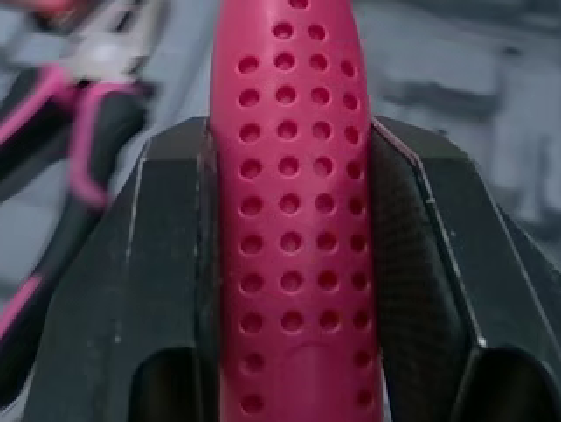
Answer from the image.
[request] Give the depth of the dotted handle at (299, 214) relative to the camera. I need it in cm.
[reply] 8.4 centimetres
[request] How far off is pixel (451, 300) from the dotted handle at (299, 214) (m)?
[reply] 0.027 metres
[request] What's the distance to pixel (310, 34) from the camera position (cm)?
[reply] 9.4 centimetres
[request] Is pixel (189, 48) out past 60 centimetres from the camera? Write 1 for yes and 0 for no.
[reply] 0
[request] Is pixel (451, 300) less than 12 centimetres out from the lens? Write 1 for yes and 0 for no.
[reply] 1
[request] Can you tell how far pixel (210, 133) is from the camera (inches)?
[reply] 3.4 inches
